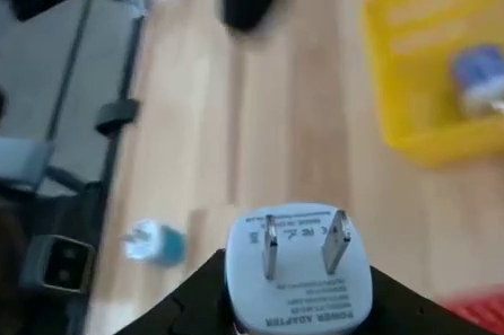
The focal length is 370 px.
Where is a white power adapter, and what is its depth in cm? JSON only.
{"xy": [300, 271], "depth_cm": 7.2}
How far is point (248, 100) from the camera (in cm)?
32.4
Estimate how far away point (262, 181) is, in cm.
28.9
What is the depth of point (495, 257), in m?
0.203
